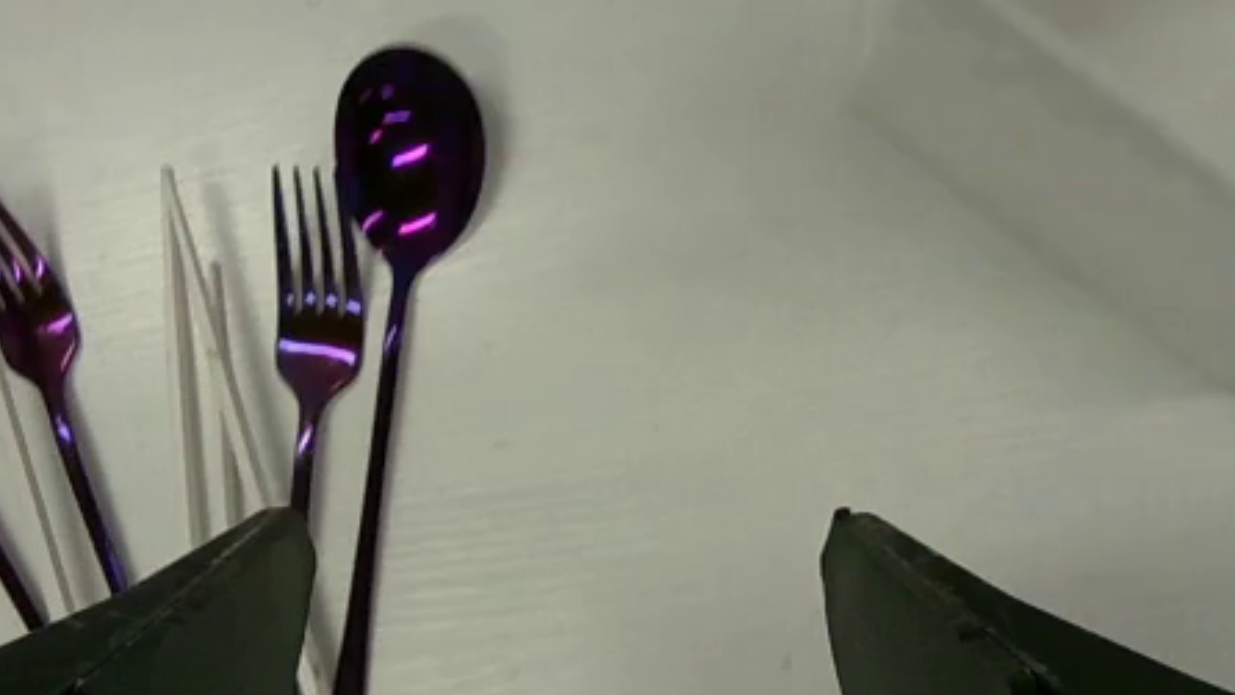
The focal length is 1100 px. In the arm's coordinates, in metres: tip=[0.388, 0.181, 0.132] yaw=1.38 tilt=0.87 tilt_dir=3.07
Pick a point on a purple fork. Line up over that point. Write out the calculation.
Purple fork: pixel (314, 319)
Spot straight below the gripper: (638, 468)
Gap right in the picture ≈ -0.084 m
Gap up in the picture ≈ 0.039 m
Picture right, in the arm's axes = (cos(yaw), sin(yaw)) = (cos(1.38), sin(1.38)) = (0.190, 0.982)
Picture up, in the arm's axes = (-sin(yaw), cos(yaw)) = (-0.982, 0.190)
Move = gap right * picture right + gap up * picture up = -0.084 * (0.190, 0.982) + 0.039 * (-0.982, 0.190) = (-0.054, -0.075) m
Target = tip + move = (0.388, 0.181) + (-0.054, -0.075) = (0.334, 0.106) m
Distance to move = sqrt((-0.054)^2 + (-0.075)^2) = 0.092 m
Lined up before the move (within 0.02 m)? 0.092 >= 0.02, so no
